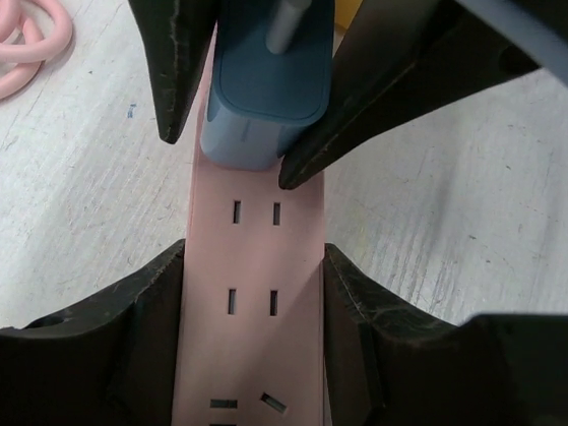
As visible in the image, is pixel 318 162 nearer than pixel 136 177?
Yes

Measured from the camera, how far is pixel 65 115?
0.165m

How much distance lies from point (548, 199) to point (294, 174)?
11.8 centimetres

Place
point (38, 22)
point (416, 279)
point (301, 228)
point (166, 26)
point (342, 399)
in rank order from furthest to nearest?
point (38, 22)
point (416, 279)
point (301, 228)
point (342, 399)
point (166, 26)

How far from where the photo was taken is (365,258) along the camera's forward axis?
0.507 feet

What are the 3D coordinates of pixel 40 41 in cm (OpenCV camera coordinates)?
(-10.7, -7.6, 16.9)

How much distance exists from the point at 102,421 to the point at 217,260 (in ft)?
0.196

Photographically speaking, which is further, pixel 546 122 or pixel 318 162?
pixel 546 122

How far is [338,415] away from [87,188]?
0.125 m

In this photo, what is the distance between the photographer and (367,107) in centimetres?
7.5

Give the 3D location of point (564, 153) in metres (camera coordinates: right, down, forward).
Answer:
(0.117, -0.025, 0.169)

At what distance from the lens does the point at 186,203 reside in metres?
0.157

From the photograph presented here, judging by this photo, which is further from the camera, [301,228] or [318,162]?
[301,228]

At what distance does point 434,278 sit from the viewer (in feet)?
0.504

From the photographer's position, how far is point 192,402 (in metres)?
0.115

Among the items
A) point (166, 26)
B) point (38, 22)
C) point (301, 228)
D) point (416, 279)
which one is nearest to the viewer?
point (166, 26)

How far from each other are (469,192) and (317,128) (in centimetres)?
9.8

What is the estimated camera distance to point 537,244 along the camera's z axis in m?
0.159

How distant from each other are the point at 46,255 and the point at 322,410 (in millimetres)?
116

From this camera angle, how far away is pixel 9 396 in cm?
4.8

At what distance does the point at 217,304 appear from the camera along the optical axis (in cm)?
12.1

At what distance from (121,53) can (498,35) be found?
16.5cm

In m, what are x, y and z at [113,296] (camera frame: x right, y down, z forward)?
(-0.040, 0.019, 0.091)
